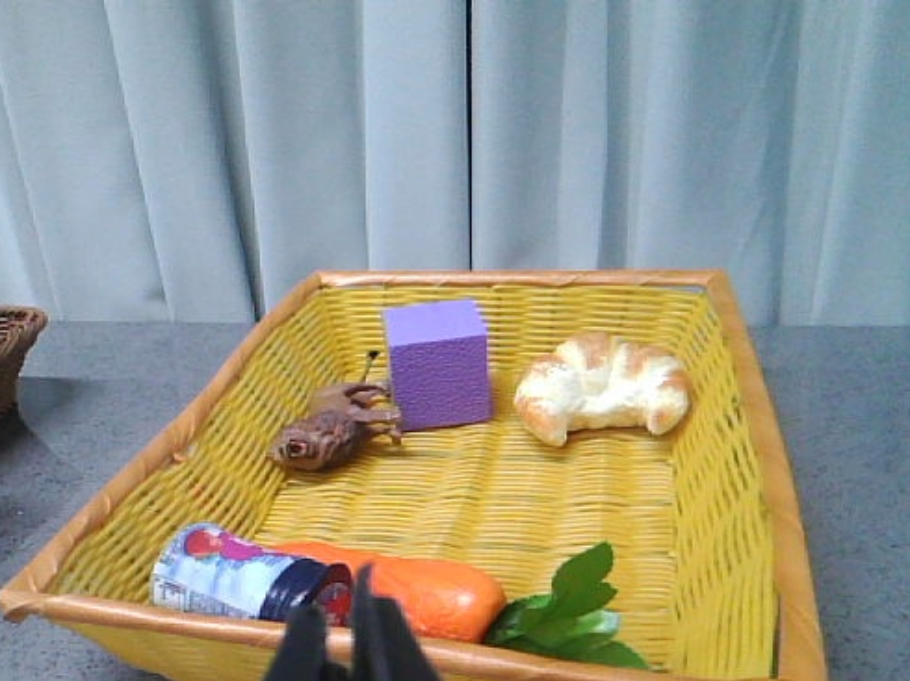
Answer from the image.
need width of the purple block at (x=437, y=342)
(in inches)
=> Roughly 2.3 inches.
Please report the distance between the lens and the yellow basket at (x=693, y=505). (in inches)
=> Roughly 17.5 inches.
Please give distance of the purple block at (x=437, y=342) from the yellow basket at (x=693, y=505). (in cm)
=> Roughly 17.2 centimetres.
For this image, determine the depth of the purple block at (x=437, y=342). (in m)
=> Roughly 0.540 metres.
